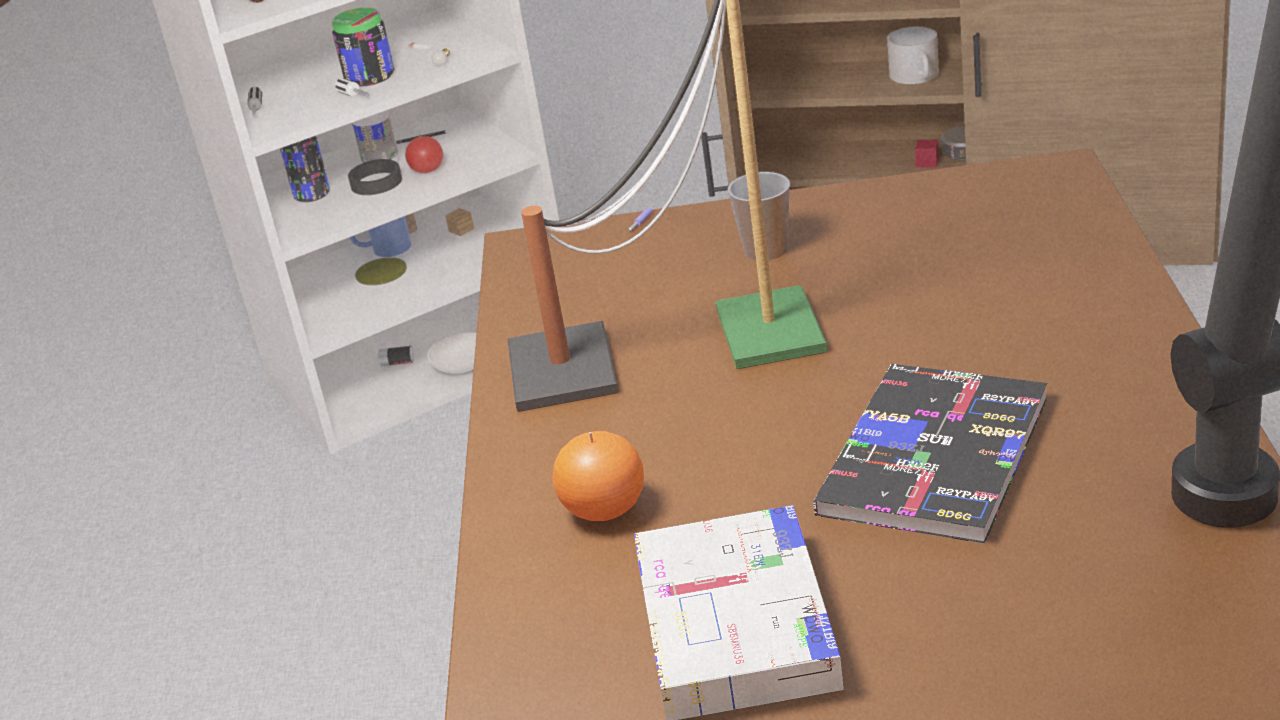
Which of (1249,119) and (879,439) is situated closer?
(1249,119)

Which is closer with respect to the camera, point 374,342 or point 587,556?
point 587,556

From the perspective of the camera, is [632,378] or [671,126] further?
[671,126]

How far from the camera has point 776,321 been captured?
69.51 inches

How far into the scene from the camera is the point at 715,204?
2034 millimetres

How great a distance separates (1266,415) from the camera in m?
2.765

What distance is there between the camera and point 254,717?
2.495 meters

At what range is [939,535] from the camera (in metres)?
1.465

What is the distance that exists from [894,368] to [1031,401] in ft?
0.463

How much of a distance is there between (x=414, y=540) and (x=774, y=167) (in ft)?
3.502

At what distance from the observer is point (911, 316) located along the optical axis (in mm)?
1766

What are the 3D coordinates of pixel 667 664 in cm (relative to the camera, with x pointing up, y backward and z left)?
(-23.5, -132.6, -2.1)

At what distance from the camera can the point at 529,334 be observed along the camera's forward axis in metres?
1.812

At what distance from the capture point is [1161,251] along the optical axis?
317.4 cm

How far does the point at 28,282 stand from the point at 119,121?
2.788 feet

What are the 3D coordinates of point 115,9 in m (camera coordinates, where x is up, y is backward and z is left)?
(1.075, -5.272, 1.608)

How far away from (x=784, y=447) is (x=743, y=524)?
16.4 cm

